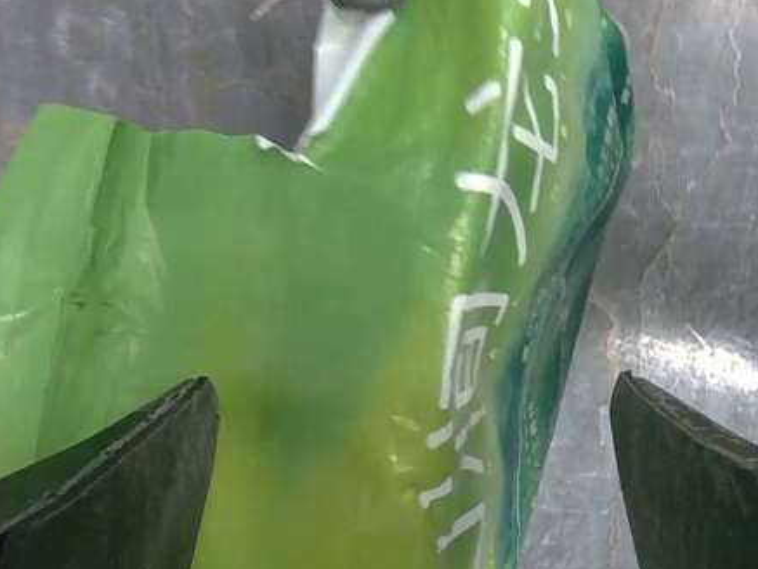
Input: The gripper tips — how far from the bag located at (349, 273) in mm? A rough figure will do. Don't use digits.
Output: Twenty-eight millimetres
